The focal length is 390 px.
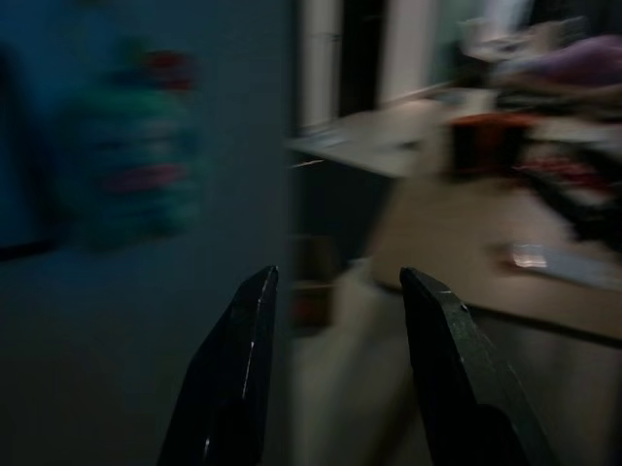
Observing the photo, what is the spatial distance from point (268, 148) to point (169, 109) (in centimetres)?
12.6

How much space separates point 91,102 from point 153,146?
0.130ft

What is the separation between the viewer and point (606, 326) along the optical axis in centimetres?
39.7

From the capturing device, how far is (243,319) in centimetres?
8.3

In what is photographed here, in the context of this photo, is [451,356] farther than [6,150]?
No

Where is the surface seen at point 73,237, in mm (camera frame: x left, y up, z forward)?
(146, -2, 236)

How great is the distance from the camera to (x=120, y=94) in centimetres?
22.3

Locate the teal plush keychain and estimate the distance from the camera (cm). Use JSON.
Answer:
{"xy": [131, 164], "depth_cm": 22.7}

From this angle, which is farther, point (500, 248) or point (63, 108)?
point (500, 248)

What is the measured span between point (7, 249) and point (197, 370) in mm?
205

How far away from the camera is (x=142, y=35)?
0.239m

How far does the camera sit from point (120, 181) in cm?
22.5

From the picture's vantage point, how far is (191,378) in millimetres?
73

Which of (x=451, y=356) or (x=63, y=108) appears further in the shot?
(x=63, y=108)

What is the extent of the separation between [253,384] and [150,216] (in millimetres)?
204

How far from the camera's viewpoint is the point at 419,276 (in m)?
0.102

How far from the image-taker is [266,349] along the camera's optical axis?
8.8 centimetres

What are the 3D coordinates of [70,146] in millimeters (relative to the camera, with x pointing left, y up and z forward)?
(130, 48, 208)
